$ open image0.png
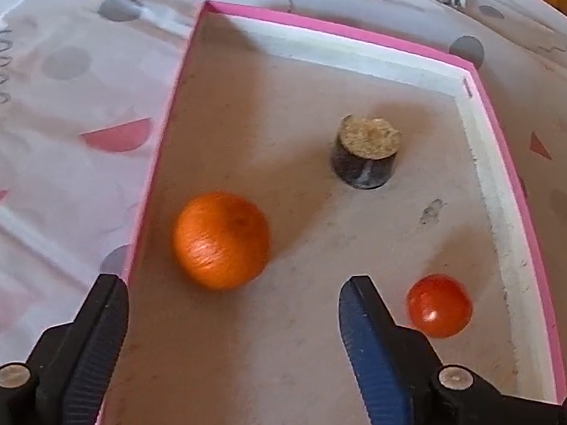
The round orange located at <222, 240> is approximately 38 millimetres in width.
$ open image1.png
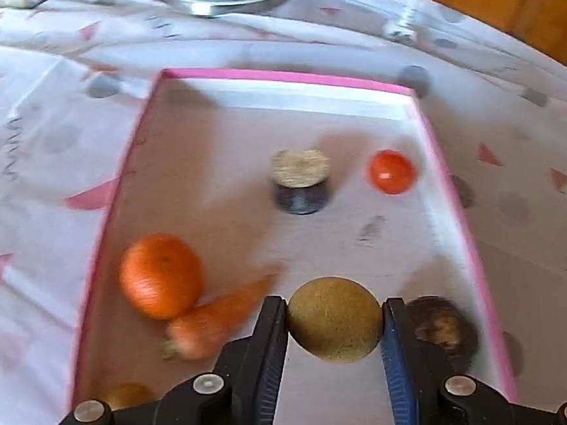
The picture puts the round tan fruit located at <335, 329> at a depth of 105 millimetres.
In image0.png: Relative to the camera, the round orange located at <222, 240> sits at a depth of 172 millimetres.
